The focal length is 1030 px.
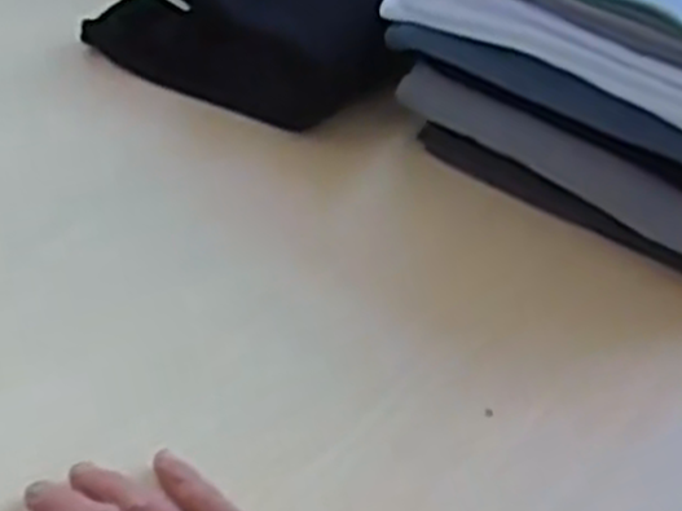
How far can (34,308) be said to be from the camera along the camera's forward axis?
0.551 m

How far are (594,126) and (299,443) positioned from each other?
0.258 meters

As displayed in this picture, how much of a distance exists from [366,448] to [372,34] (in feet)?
0.955

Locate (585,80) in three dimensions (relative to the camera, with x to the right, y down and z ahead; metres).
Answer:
(0.143, -0.101, 0.600)

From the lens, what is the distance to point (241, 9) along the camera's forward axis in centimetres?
68.7

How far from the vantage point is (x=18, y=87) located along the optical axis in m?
0.693

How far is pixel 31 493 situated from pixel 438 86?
0.358m

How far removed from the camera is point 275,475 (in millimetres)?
506

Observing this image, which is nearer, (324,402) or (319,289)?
(324,402)

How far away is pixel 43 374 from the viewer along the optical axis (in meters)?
0.528

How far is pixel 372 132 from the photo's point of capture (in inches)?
27.20

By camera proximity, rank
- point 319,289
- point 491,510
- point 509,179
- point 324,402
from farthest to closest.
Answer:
point 509,179 → point 319,289 → point 324,402 → point 491,510

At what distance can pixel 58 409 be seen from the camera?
0.517 metres

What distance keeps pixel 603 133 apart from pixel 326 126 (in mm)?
185

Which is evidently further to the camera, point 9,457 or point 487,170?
point 487,170

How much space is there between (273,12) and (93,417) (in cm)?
29.9

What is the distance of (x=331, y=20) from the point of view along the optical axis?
67.6cm

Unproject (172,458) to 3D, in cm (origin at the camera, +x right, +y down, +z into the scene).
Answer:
(-7.9, 9.6, 48.2)

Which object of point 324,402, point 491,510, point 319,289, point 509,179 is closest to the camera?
point 491,510

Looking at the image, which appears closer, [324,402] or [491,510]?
[491,510]

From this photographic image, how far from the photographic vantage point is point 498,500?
0.483 m

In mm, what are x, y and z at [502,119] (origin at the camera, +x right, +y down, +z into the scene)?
(102, -84, 648)

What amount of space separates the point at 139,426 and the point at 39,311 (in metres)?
0.088
